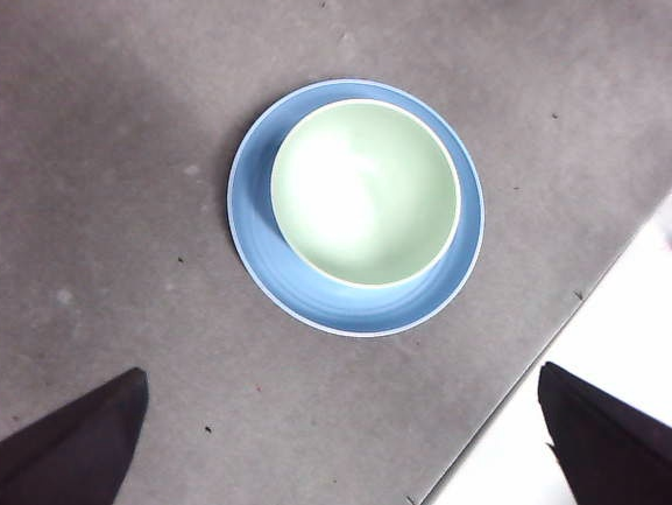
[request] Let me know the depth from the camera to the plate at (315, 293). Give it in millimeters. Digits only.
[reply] 400
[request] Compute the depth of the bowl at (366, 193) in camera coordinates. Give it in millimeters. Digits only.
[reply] 422
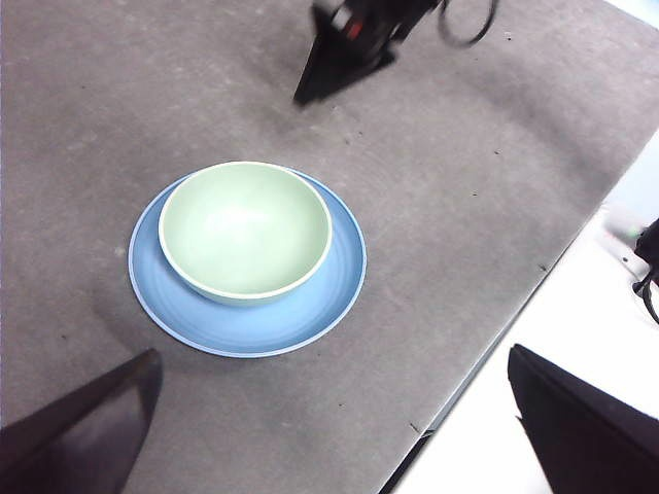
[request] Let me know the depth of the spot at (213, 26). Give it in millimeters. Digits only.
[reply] 617
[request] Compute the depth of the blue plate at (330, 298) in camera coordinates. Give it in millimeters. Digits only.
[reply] 407
